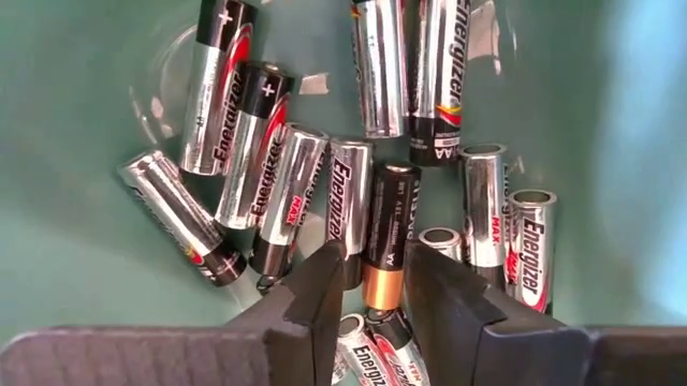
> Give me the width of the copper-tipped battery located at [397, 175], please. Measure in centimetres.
1.2 cm
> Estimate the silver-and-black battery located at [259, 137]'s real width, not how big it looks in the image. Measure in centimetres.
1.4 cm
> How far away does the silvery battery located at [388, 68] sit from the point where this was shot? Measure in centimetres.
9.0 cm
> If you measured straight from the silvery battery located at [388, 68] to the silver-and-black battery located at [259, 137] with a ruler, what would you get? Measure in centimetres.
4.0 cm
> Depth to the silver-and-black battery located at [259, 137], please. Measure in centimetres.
9.9 cm
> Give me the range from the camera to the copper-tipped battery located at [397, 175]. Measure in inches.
3.9 in
